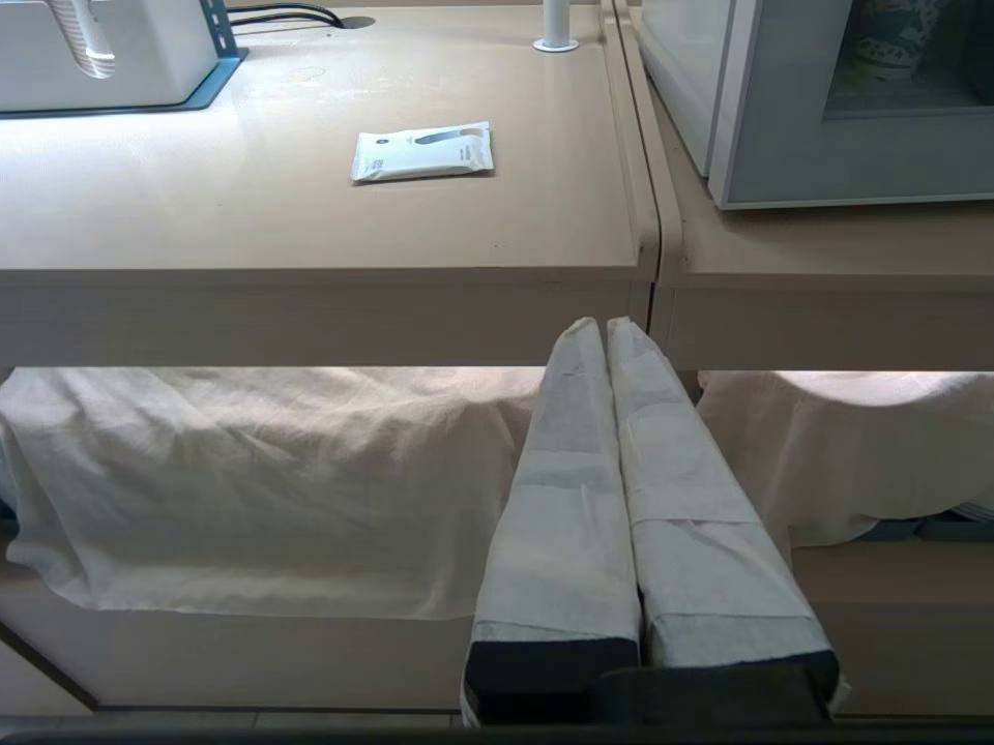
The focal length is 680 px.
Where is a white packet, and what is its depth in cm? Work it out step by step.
Location: (418, 153)
Opposite edges: (354, 159), (490, 146)
Span in the image = √((490 − 354)² + (159 − 146)²) = 137 px
Physical span ≈ 12.3 cm
Depth = focal length × physical span ÷ span in the image = 680 × 12.3 ÷ 137 = 61.1 cm
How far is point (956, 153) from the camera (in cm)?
50.0
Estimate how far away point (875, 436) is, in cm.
76.2
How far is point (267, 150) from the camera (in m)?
0.64
